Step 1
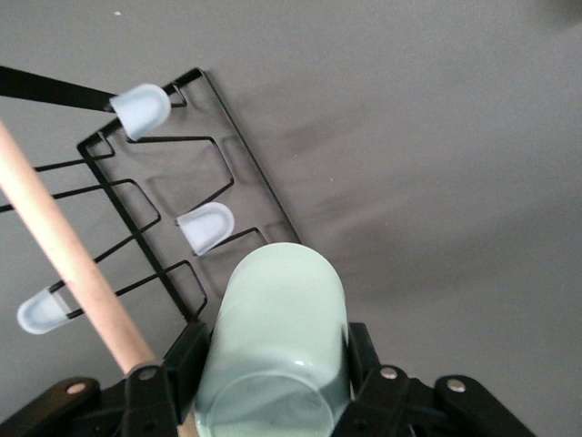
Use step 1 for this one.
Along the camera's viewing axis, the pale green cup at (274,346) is 12.5 centimeters out.
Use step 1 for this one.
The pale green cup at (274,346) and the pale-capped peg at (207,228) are 7.2 centimeters apart.
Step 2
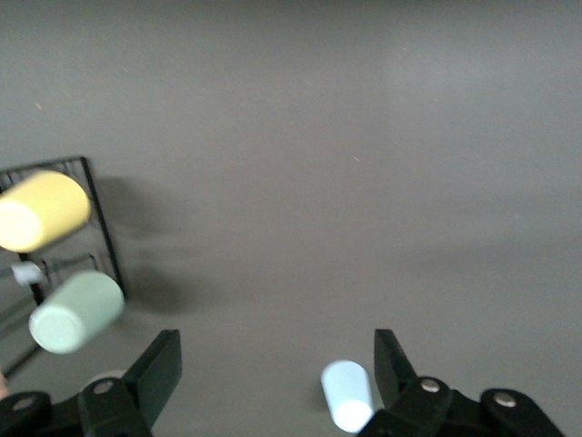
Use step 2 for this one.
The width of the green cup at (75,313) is 7.3 centimeters.
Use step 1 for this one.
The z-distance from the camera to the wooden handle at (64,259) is 15.2 centimeters.
